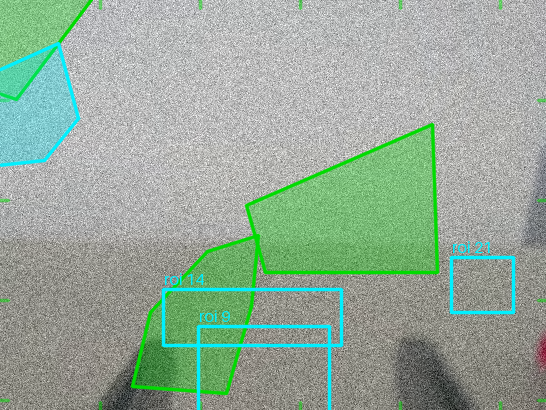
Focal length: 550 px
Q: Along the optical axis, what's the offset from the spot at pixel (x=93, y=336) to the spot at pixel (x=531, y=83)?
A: ~237 millimeters.
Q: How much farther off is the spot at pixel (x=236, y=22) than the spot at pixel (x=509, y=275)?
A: ~190 millimeters.
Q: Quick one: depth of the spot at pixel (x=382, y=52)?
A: ~588 millimeters.
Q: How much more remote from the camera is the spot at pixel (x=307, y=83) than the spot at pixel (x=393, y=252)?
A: ~173 millimeters.
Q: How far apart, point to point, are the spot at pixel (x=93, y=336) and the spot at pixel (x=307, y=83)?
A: ~370 millimeters.
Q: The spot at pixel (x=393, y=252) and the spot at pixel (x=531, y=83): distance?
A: ~287 millimeters.
